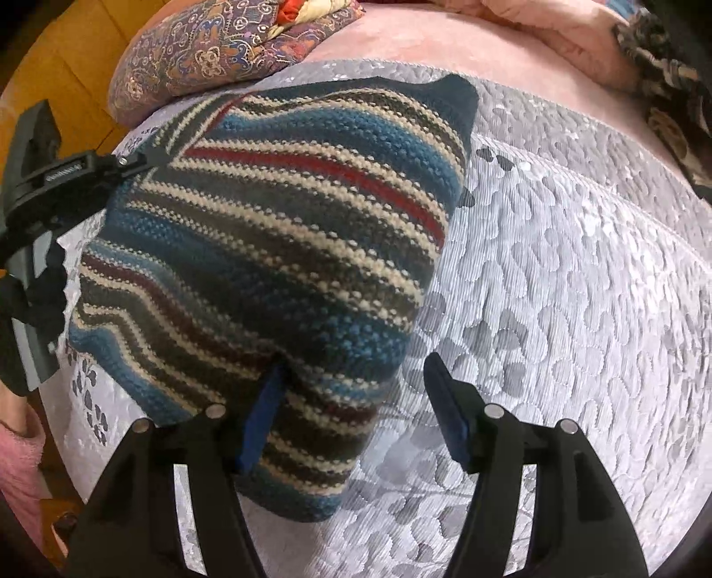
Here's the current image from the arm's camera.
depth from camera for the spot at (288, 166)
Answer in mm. 120
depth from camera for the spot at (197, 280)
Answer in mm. 121
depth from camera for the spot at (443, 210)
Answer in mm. 123
